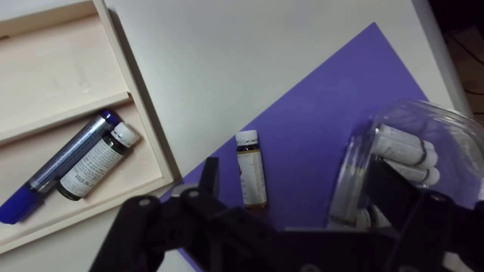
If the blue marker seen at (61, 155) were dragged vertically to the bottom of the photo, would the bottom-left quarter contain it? Yes
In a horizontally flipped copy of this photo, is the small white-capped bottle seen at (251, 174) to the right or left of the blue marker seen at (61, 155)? Left
